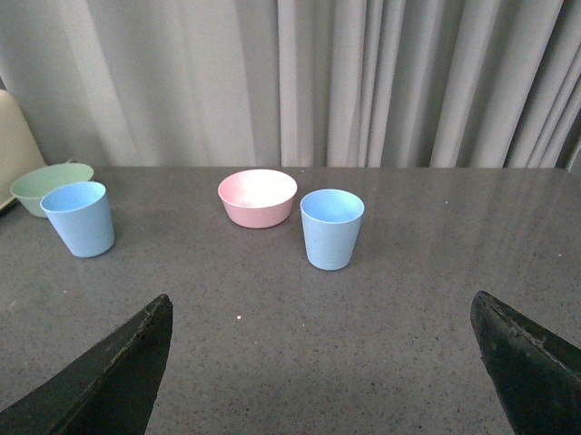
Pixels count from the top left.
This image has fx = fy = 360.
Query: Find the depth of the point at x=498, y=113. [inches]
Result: Around 25.5 inches.
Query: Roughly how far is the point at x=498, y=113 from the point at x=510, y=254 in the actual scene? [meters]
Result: Estimated: 0.298 meters.
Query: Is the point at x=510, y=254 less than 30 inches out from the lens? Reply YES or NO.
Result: YES
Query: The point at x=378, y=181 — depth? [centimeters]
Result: 67.6 centimeters.
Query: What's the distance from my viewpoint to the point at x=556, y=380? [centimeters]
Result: Its depth is about 7.2 centimeters.
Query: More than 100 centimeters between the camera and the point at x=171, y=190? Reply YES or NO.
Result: NO
